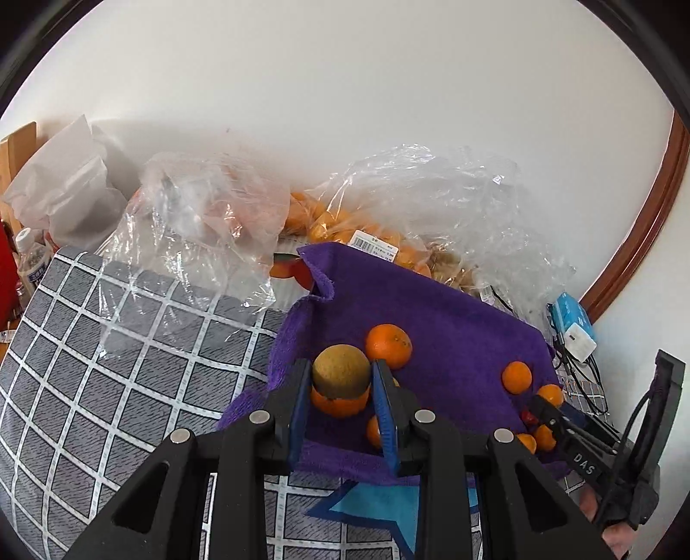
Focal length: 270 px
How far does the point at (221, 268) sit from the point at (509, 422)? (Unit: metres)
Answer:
0.325
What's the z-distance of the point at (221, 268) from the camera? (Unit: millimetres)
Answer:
214
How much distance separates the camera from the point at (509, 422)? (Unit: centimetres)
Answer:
21.9
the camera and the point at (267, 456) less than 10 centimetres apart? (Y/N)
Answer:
Y
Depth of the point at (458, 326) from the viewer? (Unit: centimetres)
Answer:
29.8
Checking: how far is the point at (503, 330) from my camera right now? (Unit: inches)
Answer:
12.0
